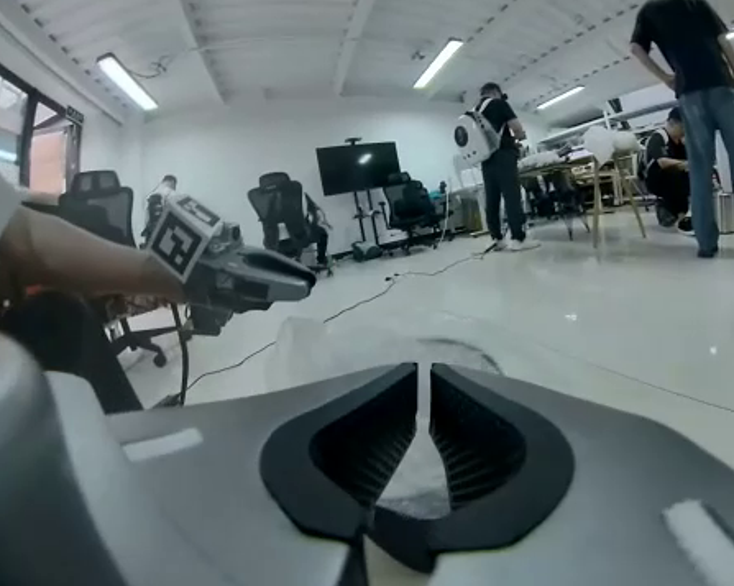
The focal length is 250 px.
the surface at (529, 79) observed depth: 2.90m
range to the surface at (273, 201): 2.39m
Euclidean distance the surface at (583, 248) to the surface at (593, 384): 1.54m
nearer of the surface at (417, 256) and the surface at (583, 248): The surface at (583, 248)
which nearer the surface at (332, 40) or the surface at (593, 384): The surface at (593, 384)
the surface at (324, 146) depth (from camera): 3.51m
